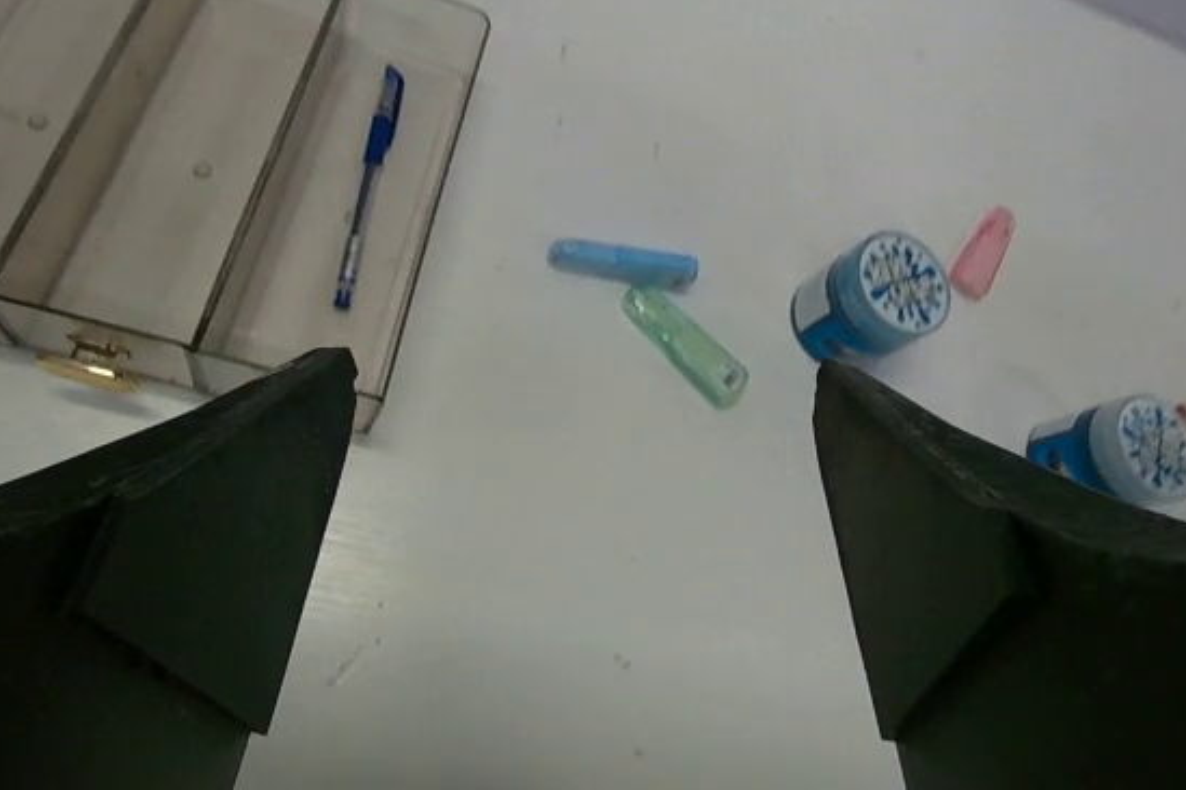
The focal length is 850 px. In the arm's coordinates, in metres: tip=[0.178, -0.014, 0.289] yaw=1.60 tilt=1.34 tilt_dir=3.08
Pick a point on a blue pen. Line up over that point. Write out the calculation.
Blue pen: pixel (389, 100)
Going straight down, the gripper lands at: (386, 561)
Error right in the image ~ -0.029 m
Error up in the image ~ 0.245 m
Image right, in the arm's axes = (cos(yaw), sin(yaw)) = (cos(1.60), sin(1.60)) = (-0.029, 1.000)
Image up, in the arm's axes = (-sin(yaw), cos(yaw)) = (-1.000, -0.029)
Move = error right * image right + error up * image up = -0.029 * (-0.029, 1.000) + 0.245 * (-1.000, -0.029) = (-0.244, -0.036) m
Goal = tip + move = (0.178, -0.014) + (-0.244, -0.036) = (-0.066, -0.050) m
Distance to move = sqrt((-0.244)**2 + (-0.036)**2) = 0.247 m
Lined up before the move (within 0.02 m)? 0.247 >= 0.02, so no
